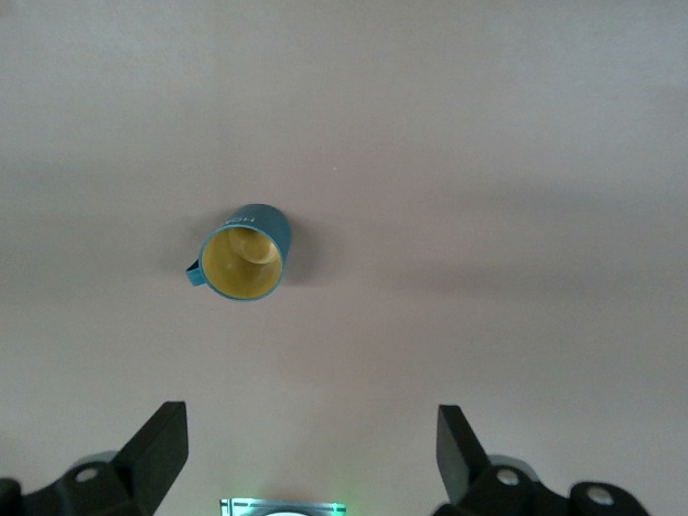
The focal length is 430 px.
I'd like the distance from the camera to the spot at [414, 25].
42.3 centimetres
How far does the camera sit from the spot at [491, 18]?
42.0 centimetres
What distance is the spot at [460, 422] from the camera at?
13.2 centimetres
depth of the spot at [244, 217]
42.8 centimetres
Has the spot at [24, 84] got more than 30 centimetres of space between it and the camera? (Y/N)
Y
